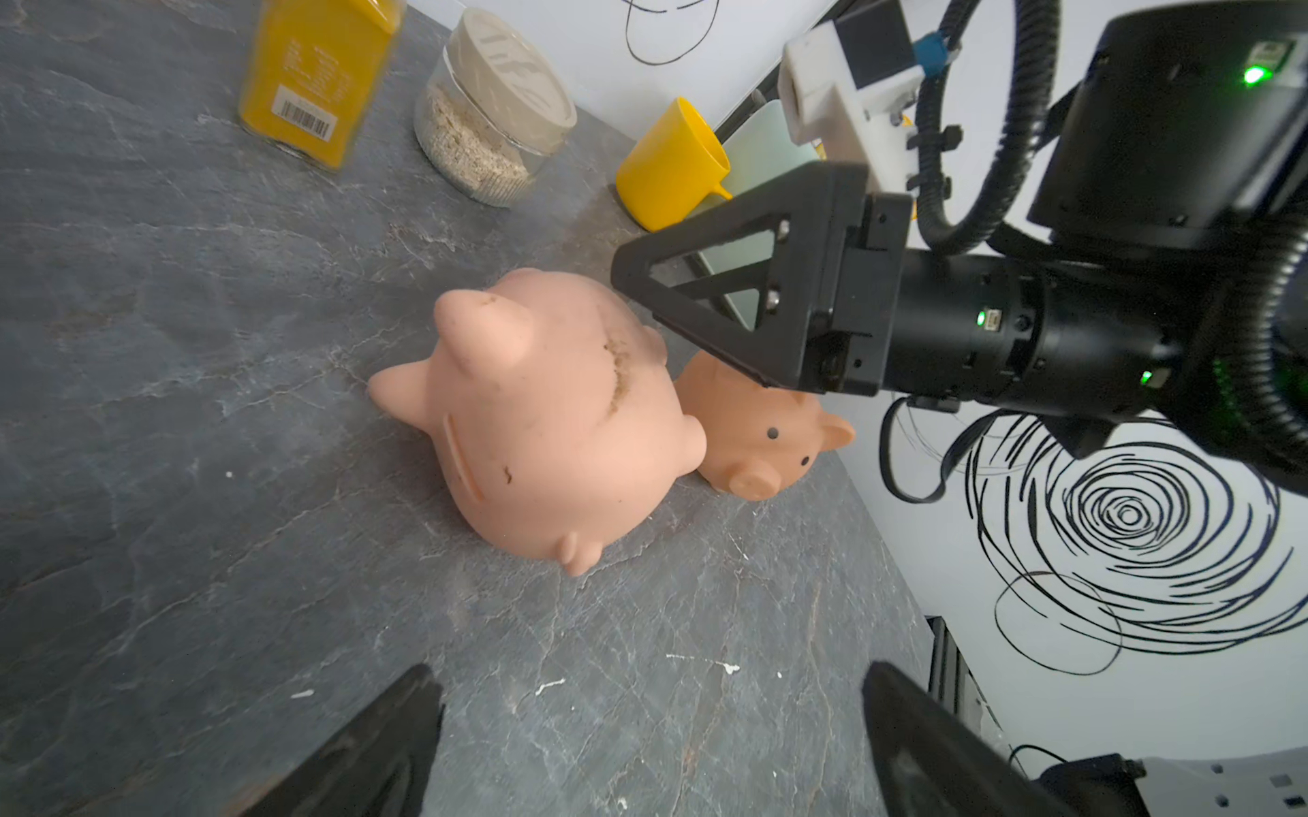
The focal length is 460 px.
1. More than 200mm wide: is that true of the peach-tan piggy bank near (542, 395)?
No
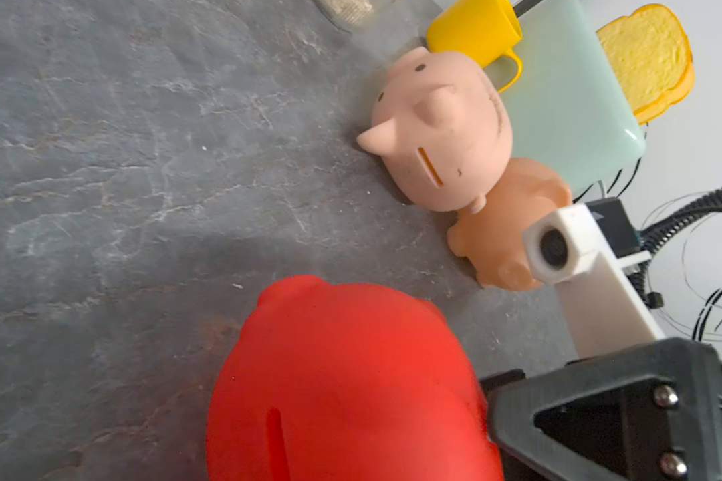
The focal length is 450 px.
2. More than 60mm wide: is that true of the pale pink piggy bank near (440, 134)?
Yes
